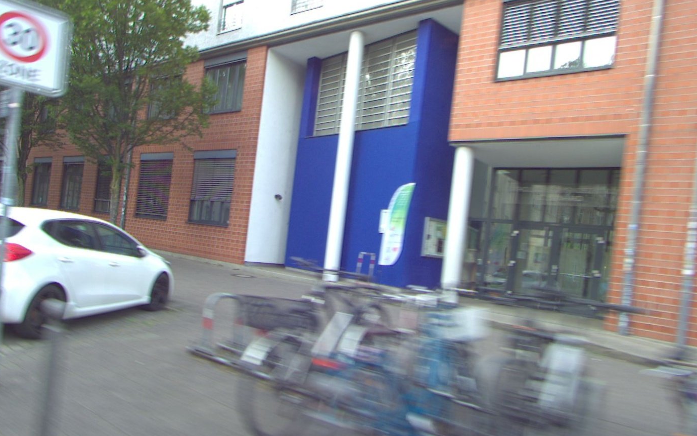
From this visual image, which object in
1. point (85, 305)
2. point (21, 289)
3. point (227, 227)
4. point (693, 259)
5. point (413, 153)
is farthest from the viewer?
point (227, 227)

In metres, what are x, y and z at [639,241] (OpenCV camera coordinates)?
(5.36, 0.43, 9.54)

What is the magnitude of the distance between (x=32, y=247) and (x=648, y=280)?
988 cm

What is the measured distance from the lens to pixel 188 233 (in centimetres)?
1768

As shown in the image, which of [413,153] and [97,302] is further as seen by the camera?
[413,153]

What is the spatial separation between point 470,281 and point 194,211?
10.1m

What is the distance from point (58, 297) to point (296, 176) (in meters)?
11.1

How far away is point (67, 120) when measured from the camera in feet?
44.3

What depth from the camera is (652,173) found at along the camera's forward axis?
9.56 m

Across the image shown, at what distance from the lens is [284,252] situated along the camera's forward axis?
1741 cm

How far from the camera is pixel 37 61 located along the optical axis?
3917 millimetres

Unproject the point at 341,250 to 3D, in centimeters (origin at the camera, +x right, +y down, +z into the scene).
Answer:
(-21, 91, 1450)

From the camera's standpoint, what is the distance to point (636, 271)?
9.51 meters

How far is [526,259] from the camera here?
51.9 ft

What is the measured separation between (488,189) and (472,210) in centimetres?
100

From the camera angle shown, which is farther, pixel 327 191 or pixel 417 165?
pixel 327 191

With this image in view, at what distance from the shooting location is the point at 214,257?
16686 millimetres

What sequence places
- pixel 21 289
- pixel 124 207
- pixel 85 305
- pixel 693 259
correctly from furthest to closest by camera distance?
1. pixel 124 207
2. pixel 693 259
3. pixel 85 305
4. pixel 21 289

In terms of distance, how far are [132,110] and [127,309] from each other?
7.25 metres

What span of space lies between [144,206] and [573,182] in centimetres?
1563

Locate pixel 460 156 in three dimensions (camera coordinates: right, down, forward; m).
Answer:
(2.61, -1.37, 12.00)

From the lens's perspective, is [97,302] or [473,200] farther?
[473,200]

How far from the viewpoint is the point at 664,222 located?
936 centimetres
